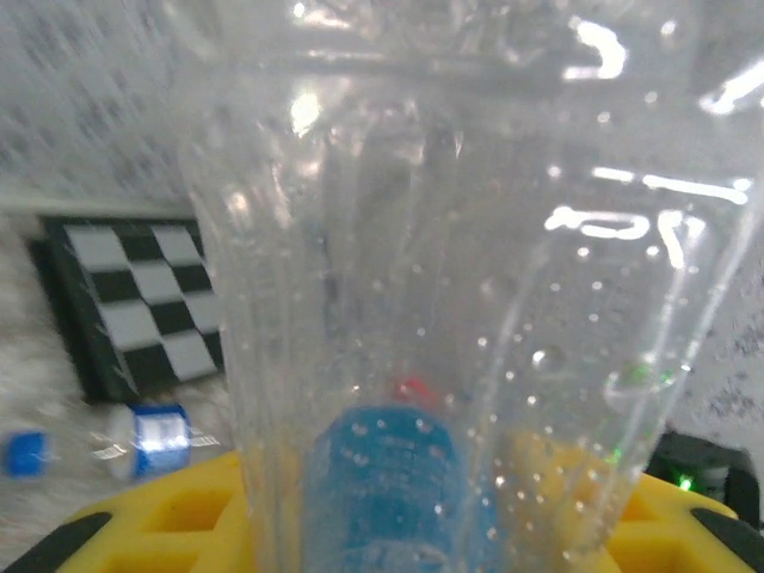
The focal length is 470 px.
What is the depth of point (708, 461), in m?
0.315
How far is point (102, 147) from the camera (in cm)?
46.4
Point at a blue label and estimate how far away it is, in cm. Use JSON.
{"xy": [162, 432], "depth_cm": 36.5}
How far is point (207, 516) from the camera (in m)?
0.066
